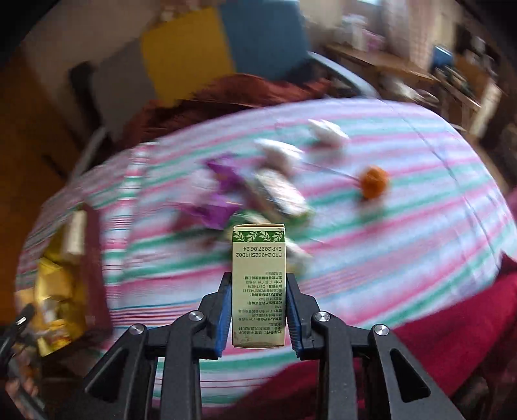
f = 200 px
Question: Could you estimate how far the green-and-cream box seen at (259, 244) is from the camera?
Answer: The green-and-cream box seen at (259, 244) is at a depth of 10.9 cm.

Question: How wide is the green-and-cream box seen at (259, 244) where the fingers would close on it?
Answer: The span of the green-and-cream box seen at (259, 244) from edge to edge is 2.9 cm.

